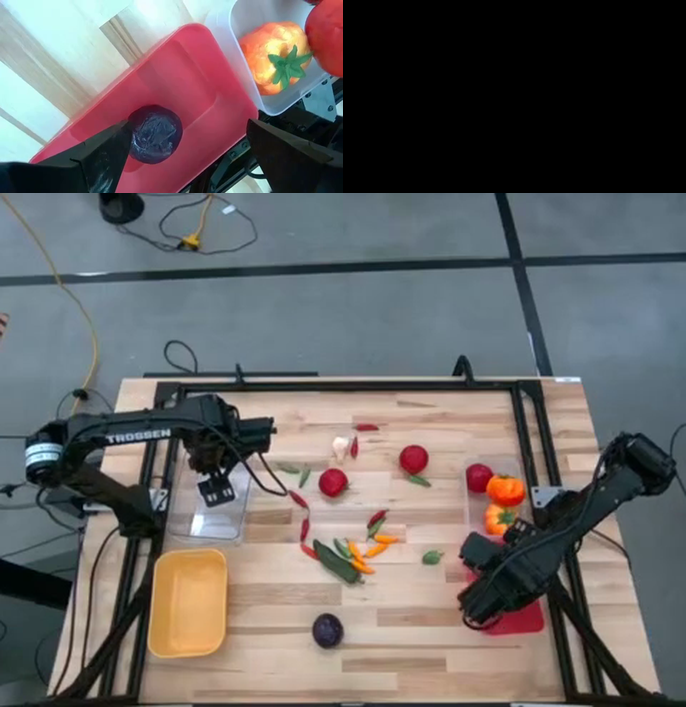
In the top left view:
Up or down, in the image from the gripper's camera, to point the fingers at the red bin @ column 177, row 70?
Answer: up
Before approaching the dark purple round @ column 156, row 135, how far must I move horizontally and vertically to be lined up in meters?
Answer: 0.027 left / 0.037 down
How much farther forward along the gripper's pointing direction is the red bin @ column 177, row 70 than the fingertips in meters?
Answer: 0.109
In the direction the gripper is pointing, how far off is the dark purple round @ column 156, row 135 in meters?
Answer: 0.048
